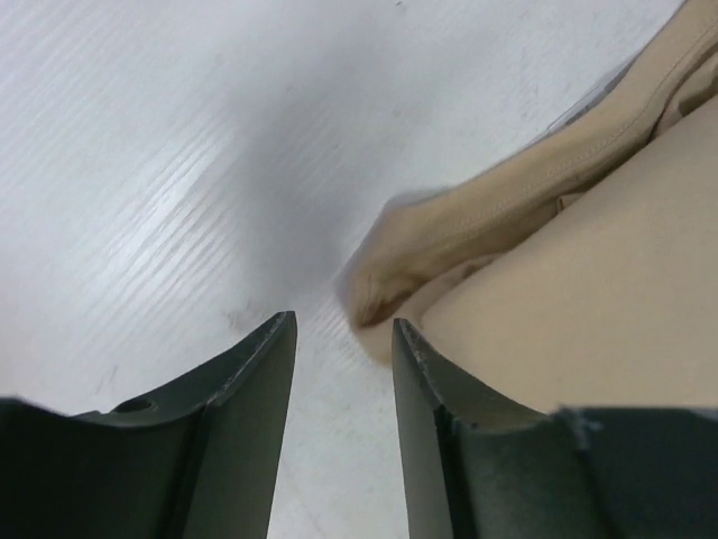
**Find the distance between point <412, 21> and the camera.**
Maybe 171 millimetres.

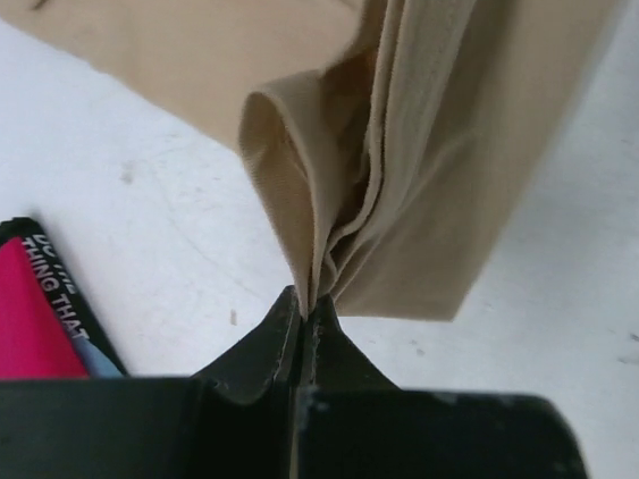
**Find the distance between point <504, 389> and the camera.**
Maybe 231 millimetres.

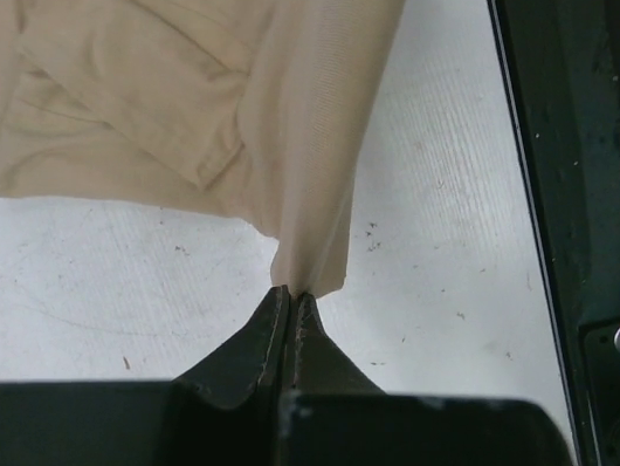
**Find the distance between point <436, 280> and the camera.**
Maybe 357 millimetres.

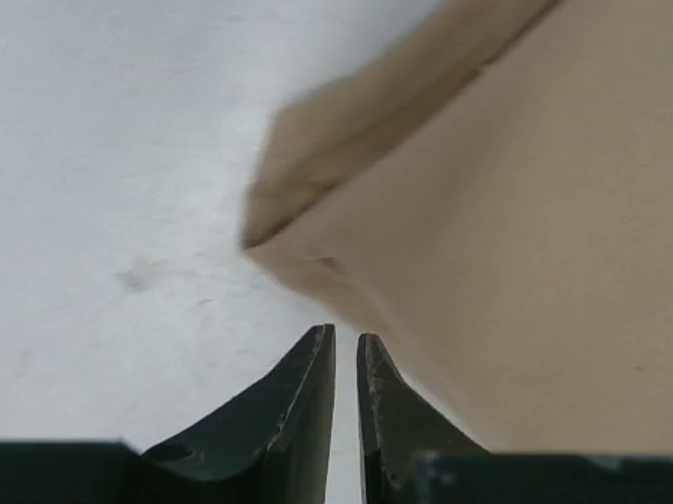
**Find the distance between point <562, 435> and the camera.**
Maybe 225 millimetres.

